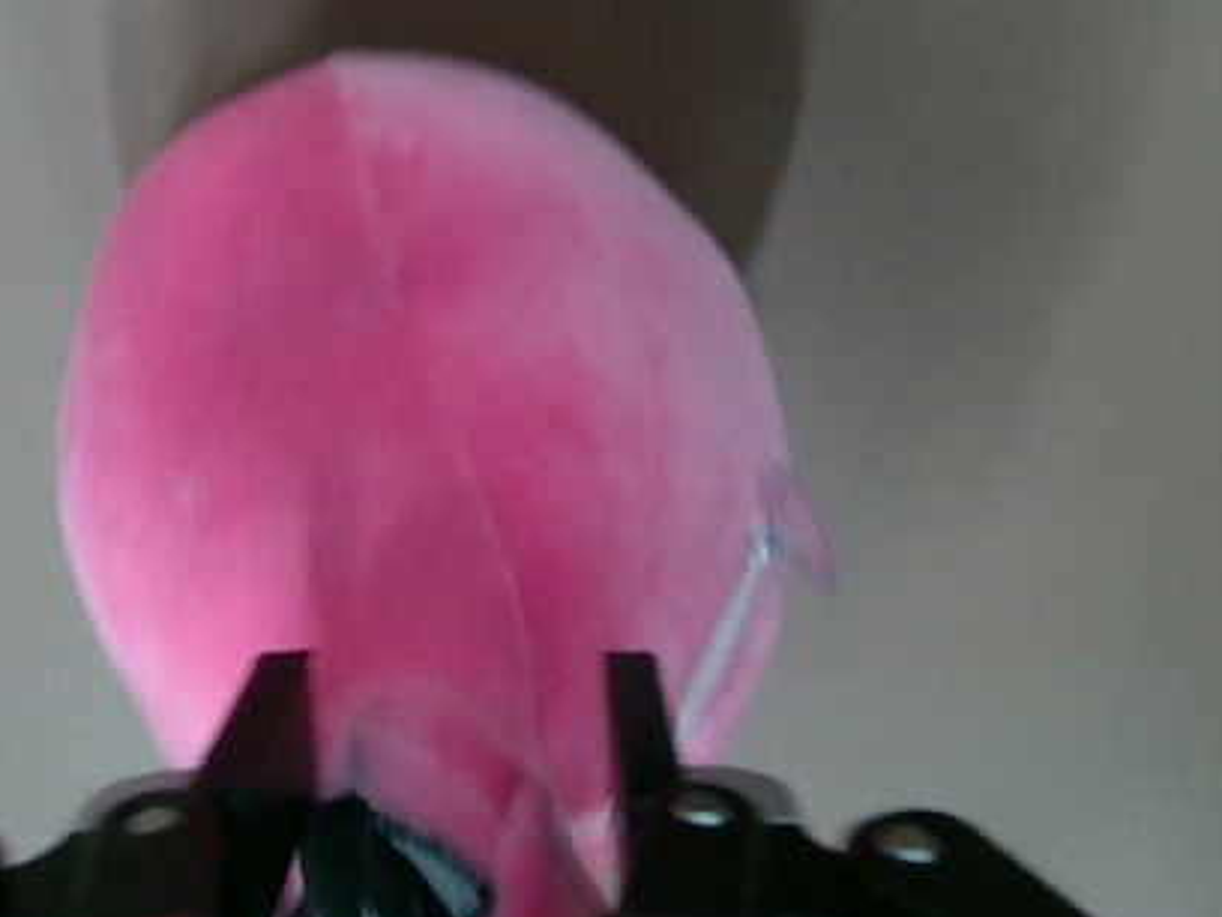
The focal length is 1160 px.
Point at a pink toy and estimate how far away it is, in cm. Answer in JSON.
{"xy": [420, 397], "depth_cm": 18.2}
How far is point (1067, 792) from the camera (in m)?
0.443
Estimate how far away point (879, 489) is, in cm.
33.8
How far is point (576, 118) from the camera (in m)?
0.237
